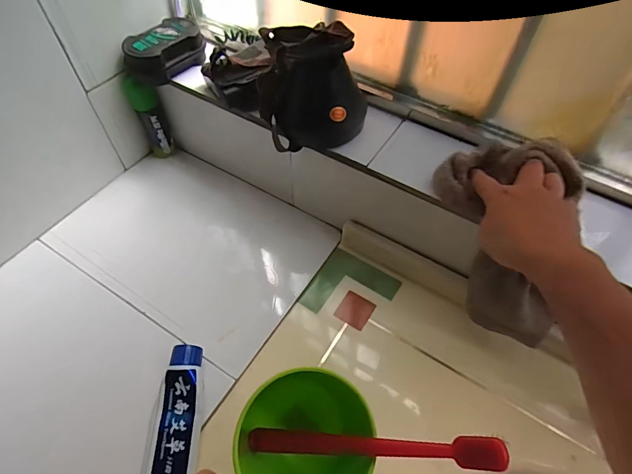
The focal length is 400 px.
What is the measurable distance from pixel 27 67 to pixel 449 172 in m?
0.481

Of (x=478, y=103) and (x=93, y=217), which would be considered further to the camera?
(x=93, y=217)

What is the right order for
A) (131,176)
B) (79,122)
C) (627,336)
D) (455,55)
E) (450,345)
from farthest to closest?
1. (131,176)
2. (79,122)
3. (450,345)
4. (455,55)
5. (627,336)

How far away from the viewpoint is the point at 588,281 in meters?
0.248

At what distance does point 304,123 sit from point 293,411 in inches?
11.39

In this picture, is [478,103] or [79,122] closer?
[478,103]

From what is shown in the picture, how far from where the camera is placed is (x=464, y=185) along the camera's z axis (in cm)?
39.2

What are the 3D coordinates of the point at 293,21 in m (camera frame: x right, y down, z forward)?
(-0.030, -0.283, 0.524)

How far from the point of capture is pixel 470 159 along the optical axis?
39.9cm

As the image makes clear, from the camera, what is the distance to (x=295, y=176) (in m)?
0.545

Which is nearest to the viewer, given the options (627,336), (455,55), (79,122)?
(627,336)

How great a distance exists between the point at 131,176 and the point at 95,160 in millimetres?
52

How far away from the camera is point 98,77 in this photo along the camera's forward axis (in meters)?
0.508

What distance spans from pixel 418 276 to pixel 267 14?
386mm

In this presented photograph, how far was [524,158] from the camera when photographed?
366mm

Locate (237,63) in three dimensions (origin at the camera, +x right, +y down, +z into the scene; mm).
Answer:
(-93, -205, 473)

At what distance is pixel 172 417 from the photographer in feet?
1.302

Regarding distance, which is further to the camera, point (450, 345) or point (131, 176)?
point (131, 176)

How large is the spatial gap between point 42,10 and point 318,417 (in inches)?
19.64

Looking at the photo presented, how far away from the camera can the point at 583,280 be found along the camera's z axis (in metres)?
0.251

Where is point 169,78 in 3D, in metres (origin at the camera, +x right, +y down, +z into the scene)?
(-0.192, -0.207, 0.520)

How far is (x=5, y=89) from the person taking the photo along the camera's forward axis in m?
0.455

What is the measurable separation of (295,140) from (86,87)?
0.932 feet
